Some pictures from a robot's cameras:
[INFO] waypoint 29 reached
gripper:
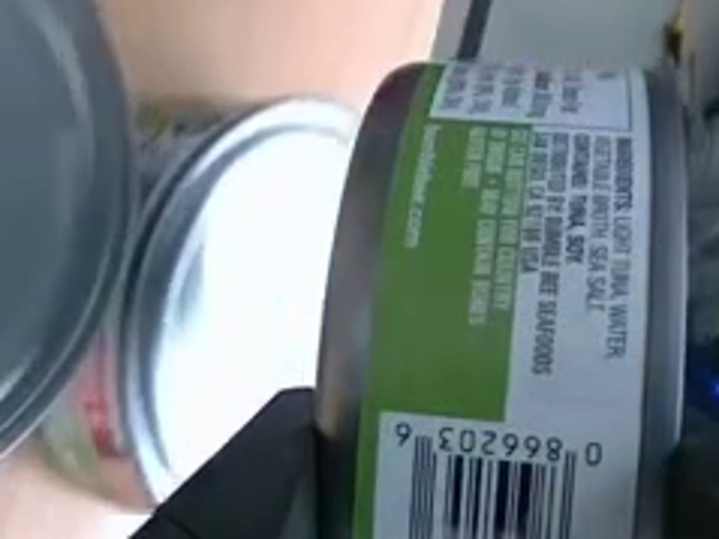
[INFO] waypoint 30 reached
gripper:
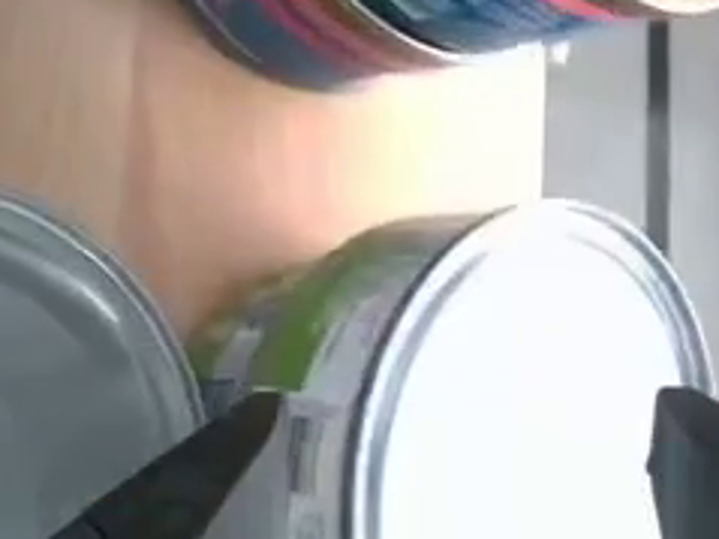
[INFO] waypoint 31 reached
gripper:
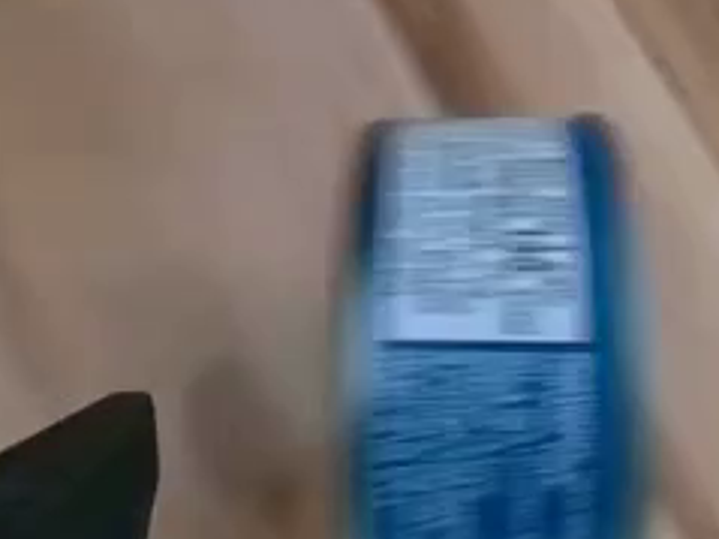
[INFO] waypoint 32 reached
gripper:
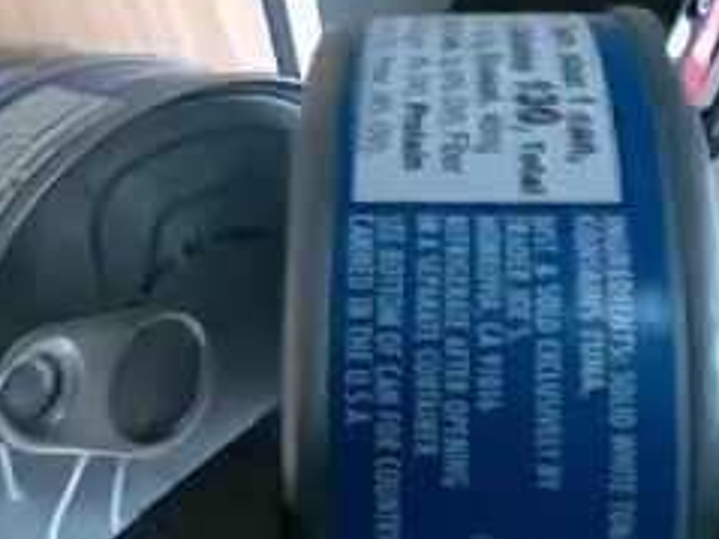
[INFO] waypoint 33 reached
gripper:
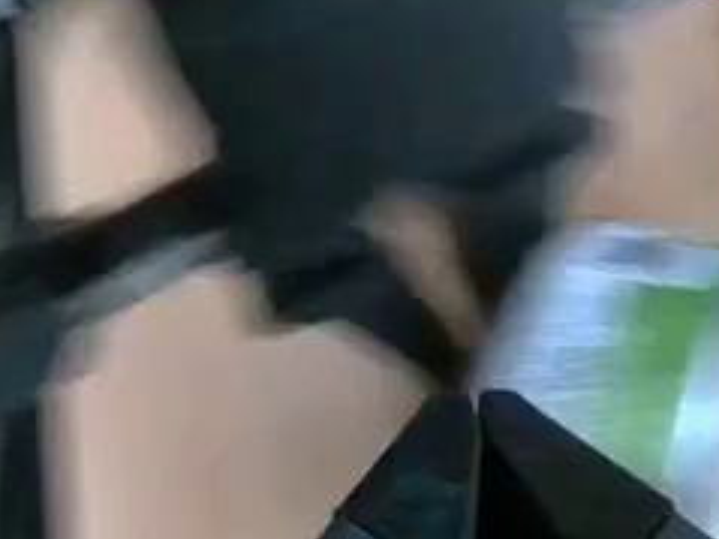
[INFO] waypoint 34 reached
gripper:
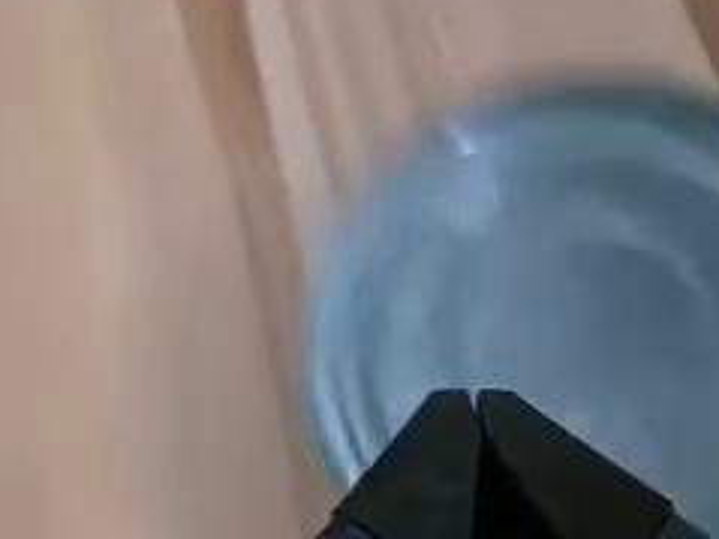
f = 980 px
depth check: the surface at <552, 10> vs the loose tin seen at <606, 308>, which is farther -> surface at <552, 10>
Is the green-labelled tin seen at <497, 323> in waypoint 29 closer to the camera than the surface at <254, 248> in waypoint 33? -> yes
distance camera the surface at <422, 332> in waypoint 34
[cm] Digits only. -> 17.9
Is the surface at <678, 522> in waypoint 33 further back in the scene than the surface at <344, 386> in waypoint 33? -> no
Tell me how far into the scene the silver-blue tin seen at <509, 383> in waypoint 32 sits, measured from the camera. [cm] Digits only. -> 7.3
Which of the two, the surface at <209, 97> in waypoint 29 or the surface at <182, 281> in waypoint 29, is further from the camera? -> surface at <209, 97> in waypoint 29
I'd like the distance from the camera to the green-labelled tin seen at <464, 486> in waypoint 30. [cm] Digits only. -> 14.1
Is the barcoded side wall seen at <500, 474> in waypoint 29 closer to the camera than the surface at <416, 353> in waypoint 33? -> yes
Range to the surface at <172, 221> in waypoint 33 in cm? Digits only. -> 17.1
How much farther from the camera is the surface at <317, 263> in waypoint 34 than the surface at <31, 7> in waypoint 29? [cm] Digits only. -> 5.9
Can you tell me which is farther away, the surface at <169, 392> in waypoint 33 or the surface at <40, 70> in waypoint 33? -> surface at <40, 70> in waypoint 33
